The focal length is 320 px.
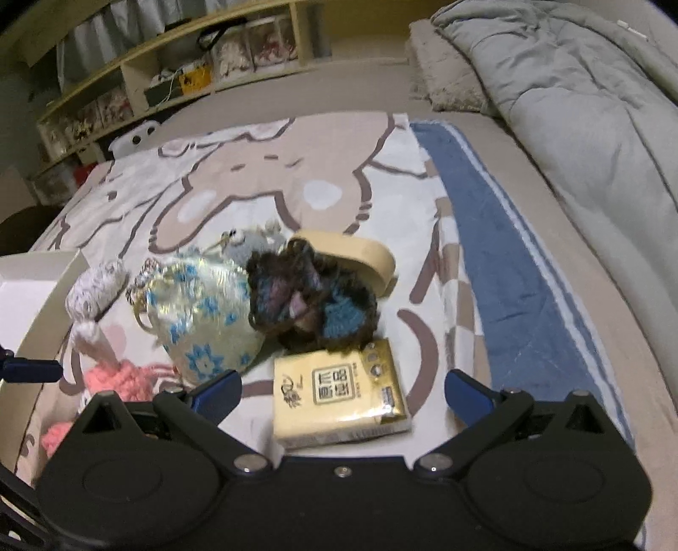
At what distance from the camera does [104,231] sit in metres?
0.364

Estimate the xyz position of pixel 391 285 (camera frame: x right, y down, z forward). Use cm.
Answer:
(3.5, -0.7, 24.0)

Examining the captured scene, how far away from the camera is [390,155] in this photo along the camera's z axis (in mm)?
369

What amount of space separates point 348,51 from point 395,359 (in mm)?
1266

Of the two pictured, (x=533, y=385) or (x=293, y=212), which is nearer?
(x=533, y=385)

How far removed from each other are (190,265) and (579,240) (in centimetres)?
38.3

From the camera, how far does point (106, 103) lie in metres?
0.931

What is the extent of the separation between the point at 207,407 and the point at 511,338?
0.193m

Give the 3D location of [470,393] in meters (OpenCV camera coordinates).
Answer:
(0.044, 0.035, 0.102)

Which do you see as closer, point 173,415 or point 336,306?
point 173,415

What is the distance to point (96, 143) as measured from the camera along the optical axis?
0.987 meters

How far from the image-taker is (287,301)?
18.5cm

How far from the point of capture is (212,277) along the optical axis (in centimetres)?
19.6

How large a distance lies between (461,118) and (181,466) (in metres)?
0.684

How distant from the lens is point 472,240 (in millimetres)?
266

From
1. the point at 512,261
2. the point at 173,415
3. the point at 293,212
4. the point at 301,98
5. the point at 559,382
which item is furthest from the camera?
the point at 301,98

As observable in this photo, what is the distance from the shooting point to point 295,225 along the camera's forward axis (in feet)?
1.017

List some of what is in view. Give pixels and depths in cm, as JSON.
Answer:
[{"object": "yellow tissue pack", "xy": [339, 392], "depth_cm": 16.5}]
